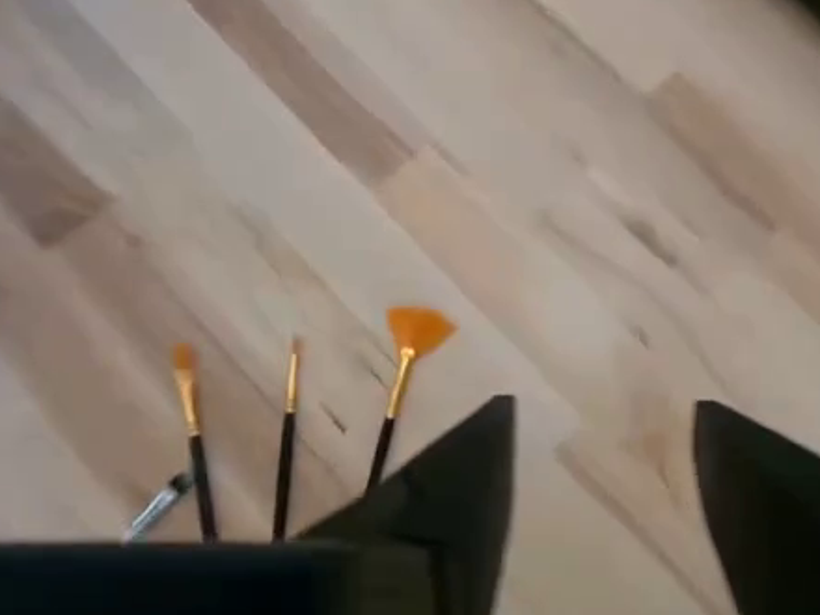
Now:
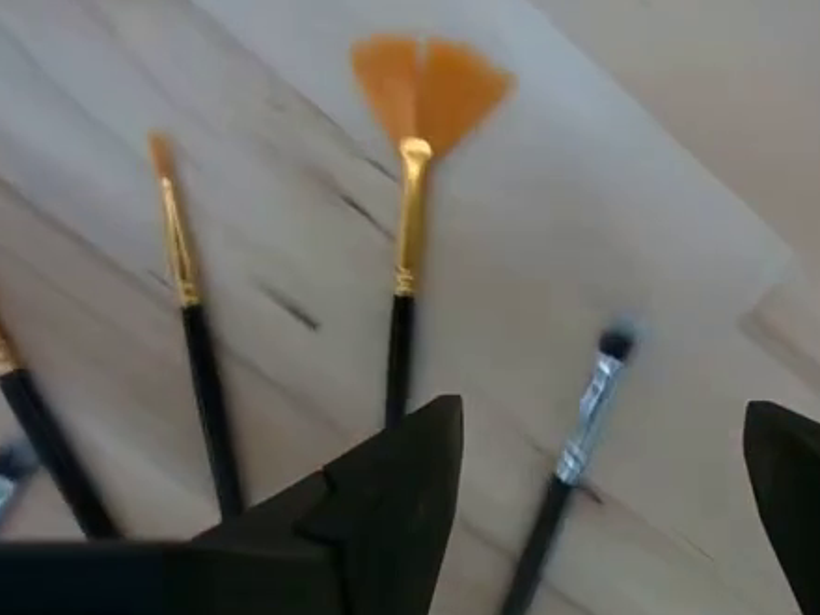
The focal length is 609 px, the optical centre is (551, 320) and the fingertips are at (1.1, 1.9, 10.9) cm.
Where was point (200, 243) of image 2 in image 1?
[301, 385]
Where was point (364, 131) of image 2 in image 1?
[386, 343]
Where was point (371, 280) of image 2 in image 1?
[376, 410]
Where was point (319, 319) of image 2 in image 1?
[346, 427]
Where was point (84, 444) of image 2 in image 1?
[215, 478]
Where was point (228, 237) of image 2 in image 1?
[314, 385]
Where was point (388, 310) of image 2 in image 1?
[381, 425]
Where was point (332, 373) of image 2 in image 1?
[347, 455]
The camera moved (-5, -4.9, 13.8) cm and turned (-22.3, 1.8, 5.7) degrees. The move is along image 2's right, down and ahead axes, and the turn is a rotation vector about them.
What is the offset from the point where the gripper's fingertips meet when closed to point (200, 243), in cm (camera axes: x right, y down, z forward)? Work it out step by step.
Same point in image 1: (301, 385)
Lens distortion: small
Without the rotation = (301, 385) rotated by (22.3, -1.8, -5.7) degrees = (267, 170)
Parallax in y = 170 - 243 = -73 px
Pixels from centre = 170 - 320 = -150 px
Depth = (focal length * move down - pixels from centre * move ahead) / parallax = (609 * (-4.9) - (-150) * 13.8) / (-73) = (-2984.1 - (-2070)) / (-73) = -914.1 / (-73) = 12.5 cm
Right of the camera = (x - centre x) * depth / focal length = (200 - 551) * 12.5 / 609 = -7.2 cm
Down from the camera = (y - centre y) * depth / focal length = (243 - 320) * 12.5 / 609 = -1.6 cm
From the fingertips = (right, down, depth) - fingertips = (-7.2, -1.6, 12.5) - (1.1, 1.9, 10.9) = (-8.3, -3.5, 1.6) cm
Would the fingertips close on that exact spot? no
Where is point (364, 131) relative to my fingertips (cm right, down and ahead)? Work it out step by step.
Same point in image 1: (386, 343)
Lens distortion: small
Without the rotation = (386, 343) rotated by (22.3, -1.8, -5.7) degrees = (346, 115)
Parallax in x = 346 - 364 = -18 px
Pixels from centre = 346 - 551 = -205 px
Depth = (focal length * move right - pixels from centre * move ahead) / parallax = (609 * (-5) - (-205) * 13.8) / (-18) = (-3045 - (-2829)) / (-18) = -216 / (-18) = 12.0 cm
Right of the camera = (x - centre x) * depth / focal length = (364 - 551) * 12.0 / 609 = -3.7 cm
Down from the camera = (y - centre y) * depth / focal length = (131 - 320) * 12.0 / 609 = -3.7 cm
From the fingertips = (right, down, depth) - fingertips = (-3.7, -3.7, 12.0) - (1.1, 1.9, 10.9) = (-4.8, -5.6, 1.1) cm
Would the fingertips close on that exact spot? no
